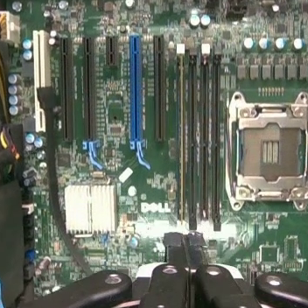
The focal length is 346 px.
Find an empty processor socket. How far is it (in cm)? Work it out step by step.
Location: (270, 147)
Edge pixels: (270, 104), (270, 201)
Size in pixels = 201 - 104 = 97 px
Physical size ≈ 8.4 cm
Depth = focal length * physical size / size in pixels = 346 * 8.4 / 97 = 30.0 cm
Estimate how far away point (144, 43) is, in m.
0.299
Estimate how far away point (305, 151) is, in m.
0.294
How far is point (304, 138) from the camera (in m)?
0.296
